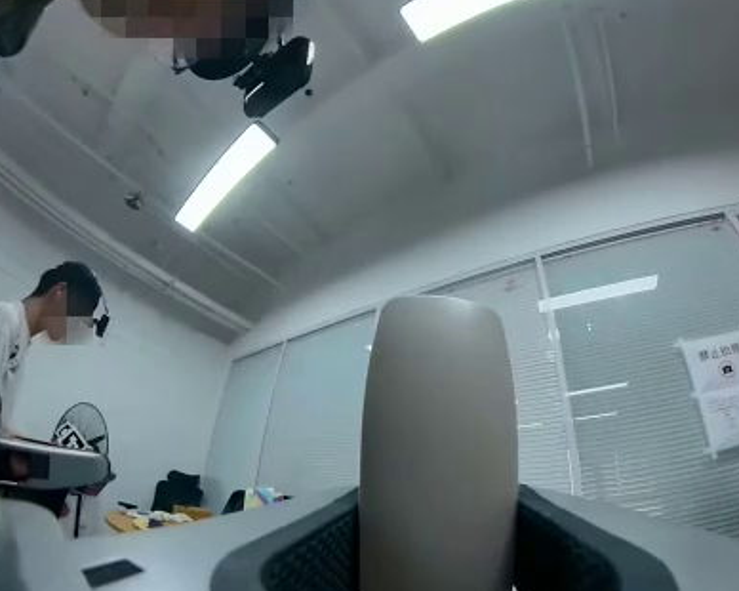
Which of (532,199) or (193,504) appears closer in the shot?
(532,199)

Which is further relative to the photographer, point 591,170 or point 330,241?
point 330,241

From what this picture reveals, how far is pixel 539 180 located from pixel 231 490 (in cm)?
339.4

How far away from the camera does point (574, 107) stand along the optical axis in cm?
165.1

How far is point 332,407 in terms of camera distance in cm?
181.0

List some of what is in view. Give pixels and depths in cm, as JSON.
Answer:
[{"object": "handset", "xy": [437, 519], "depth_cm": 6.1}]

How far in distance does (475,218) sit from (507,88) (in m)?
1.015

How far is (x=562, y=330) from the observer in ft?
3.596

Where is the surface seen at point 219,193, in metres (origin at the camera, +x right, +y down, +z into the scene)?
(-1.056, -0.725, 2.021)

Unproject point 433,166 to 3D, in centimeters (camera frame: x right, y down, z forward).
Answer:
(49.8, -110.7, 239.2)

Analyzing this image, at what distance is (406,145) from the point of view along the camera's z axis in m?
2.328

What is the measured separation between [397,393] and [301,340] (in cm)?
250.0

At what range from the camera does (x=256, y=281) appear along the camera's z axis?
12.130 ft

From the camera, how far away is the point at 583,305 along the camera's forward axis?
42.84 inches

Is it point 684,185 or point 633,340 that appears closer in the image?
point 633,340

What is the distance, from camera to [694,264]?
812 millimetres

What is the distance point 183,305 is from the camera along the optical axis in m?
3.359

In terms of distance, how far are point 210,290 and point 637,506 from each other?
4.396 metres
